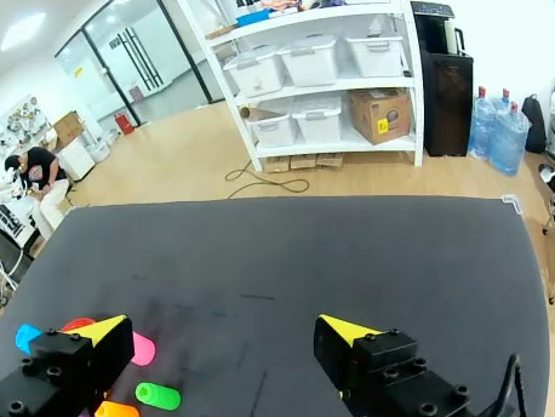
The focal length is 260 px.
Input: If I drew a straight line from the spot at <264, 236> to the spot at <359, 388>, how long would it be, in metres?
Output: 0.324m or so.
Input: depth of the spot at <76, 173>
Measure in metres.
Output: That's 2.886m.
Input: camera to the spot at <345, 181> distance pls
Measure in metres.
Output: 1.470m or so.
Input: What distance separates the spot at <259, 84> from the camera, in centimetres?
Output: Depth: 128.1cm.
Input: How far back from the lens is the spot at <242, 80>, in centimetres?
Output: About 127.3cm from the camera.
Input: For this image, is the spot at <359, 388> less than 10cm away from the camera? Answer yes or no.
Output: yes
